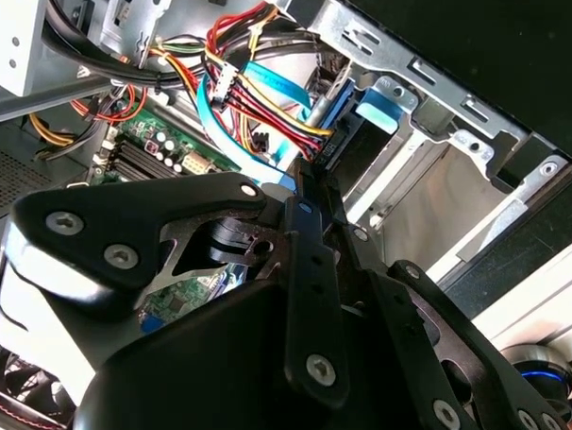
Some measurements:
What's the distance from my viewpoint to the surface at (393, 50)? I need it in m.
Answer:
0.121 metres
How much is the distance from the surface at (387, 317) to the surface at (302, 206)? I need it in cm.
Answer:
4.9 centimetres
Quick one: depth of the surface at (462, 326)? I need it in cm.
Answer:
10.7 centimetres
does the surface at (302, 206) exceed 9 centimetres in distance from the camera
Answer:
yep
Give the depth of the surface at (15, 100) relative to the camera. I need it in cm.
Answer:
20.8 centimetres
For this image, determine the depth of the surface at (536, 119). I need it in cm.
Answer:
11.7 centimetres
